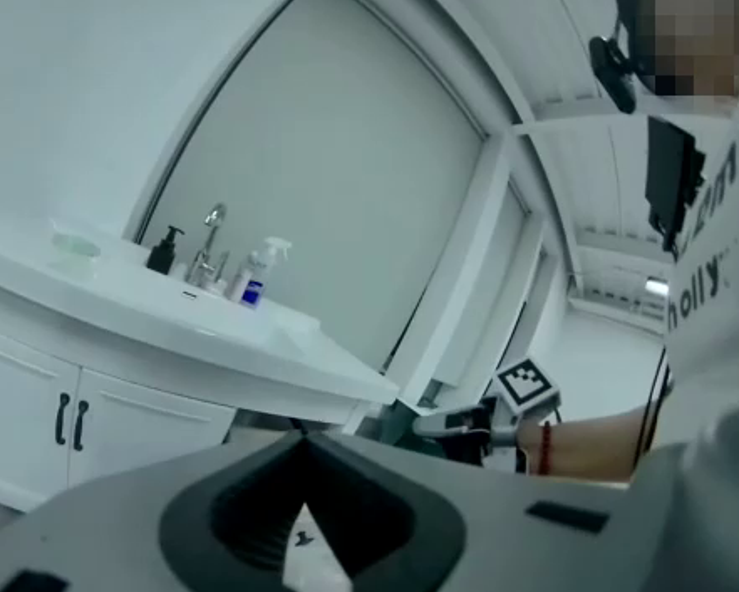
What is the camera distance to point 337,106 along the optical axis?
105.9cm

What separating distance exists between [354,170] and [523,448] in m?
1.25

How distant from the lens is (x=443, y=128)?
1534 millimetres

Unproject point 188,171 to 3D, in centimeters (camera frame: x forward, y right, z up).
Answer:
(74.2, -64.9, 48.9)

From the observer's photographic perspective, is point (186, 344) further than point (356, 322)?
No

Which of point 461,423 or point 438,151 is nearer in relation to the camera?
point 461,423

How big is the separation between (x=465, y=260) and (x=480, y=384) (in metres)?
1.22

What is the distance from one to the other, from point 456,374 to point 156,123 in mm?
2551

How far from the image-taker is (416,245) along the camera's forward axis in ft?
5.23

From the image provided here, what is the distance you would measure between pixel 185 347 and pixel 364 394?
1.305ft

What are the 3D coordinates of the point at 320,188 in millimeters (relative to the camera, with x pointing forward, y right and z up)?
(1108, -207, 497)

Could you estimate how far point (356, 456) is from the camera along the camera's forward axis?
3.21 inches

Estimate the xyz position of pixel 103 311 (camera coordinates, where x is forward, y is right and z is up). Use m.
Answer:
(0.219, -0.349, -0.015)

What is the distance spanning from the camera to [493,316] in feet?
7.80

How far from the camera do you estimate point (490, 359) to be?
2249mm

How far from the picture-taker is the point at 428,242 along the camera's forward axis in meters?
1.66

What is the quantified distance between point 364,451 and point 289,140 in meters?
1.18

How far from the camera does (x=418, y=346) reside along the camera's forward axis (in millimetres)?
1618

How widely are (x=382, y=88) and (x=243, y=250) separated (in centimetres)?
114.4

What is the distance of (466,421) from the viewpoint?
0.31 m

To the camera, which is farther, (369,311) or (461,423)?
(369,311)

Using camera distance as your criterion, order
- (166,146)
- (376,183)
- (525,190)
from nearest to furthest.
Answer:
(166,146), (376,183), (525,190)

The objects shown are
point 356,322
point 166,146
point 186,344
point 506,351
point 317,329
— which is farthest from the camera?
point 506,351
